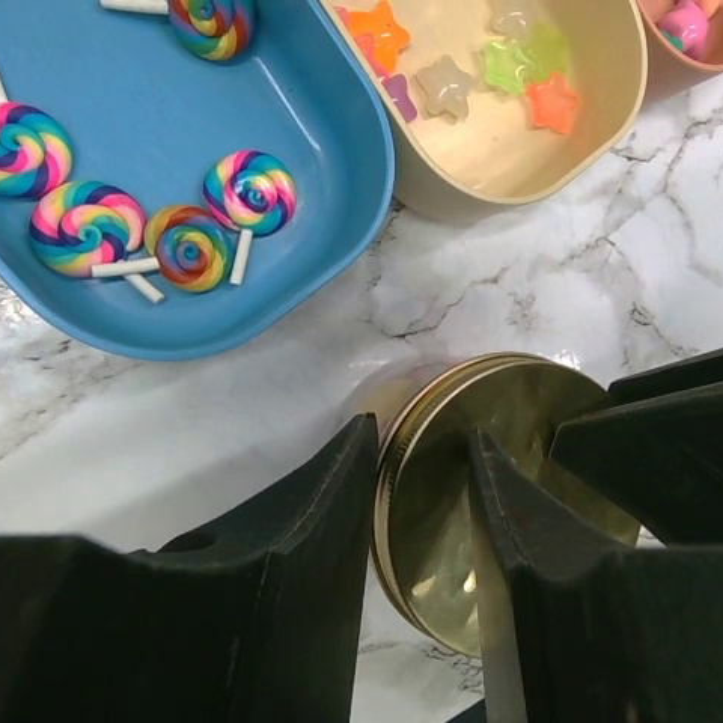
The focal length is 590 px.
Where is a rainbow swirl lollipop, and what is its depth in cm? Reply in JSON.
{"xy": [14, 149], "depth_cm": 15.4}
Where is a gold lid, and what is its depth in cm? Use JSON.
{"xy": [512, 395], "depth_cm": 15.7}
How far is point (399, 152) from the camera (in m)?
0.172
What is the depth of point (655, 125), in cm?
26.1
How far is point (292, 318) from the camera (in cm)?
19.7
